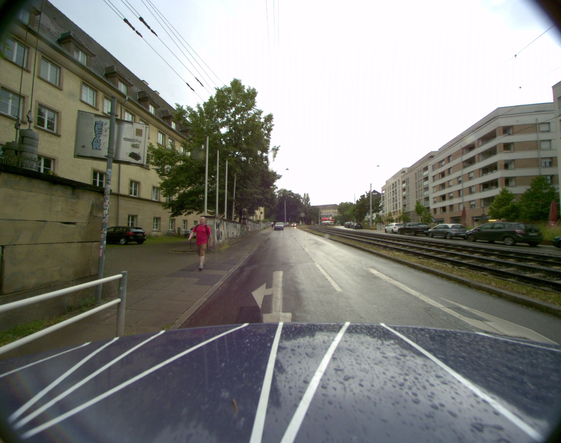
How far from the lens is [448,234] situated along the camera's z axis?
61.8ft

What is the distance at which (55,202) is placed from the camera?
9.95ft

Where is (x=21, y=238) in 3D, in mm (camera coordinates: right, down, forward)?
(-3510, 199, 2664)

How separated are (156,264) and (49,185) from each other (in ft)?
17.9

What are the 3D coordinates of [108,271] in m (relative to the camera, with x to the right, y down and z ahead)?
(-3.67, 1.02, 4.18)

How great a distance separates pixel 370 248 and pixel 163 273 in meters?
10.1

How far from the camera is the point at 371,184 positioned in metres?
46.7

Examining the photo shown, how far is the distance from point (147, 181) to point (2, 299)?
85.0ft

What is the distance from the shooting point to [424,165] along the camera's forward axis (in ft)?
187

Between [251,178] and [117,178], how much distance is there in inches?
563

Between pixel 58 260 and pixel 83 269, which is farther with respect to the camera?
pixel 83 269

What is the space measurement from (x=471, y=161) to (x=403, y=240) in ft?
139

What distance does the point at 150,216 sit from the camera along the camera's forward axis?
24310 mm

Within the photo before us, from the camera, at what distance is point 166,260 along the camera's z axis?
8.83 metres

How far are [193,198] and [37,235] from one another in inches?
557

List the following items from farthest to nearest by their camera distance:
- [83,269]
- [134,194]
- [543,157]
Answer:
[543,157] > [134,194] > [83,269]

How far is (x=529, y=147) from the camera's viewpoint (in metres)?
32.3

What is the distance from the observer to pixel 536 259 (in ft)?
27.3

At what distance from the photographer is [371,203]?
153ft

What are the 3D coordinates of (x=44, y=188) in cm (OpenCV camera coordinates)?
(-341, -51, 284)

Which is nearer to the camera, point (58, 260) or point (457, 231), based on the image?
point (58, 260)

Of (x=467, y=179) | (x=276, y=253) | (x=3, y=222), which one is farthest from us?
(x=467, y=179)

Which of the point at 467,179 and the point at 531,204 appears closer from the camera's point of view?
the point at 531,204
